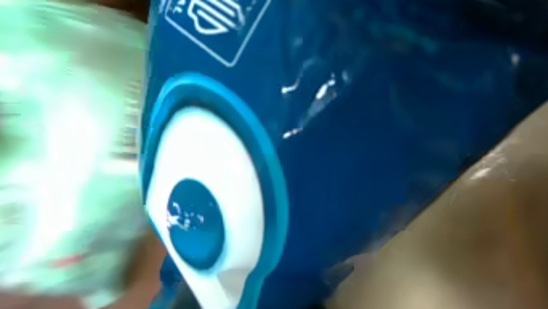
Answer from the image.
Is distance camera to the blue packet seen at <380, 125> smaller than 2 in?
no
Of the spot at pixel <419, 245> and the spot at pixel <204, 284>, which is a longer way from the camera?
the spot at pixel <419, 245>
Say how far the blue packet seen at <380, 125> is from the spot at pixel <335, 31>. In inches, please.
0.5 in
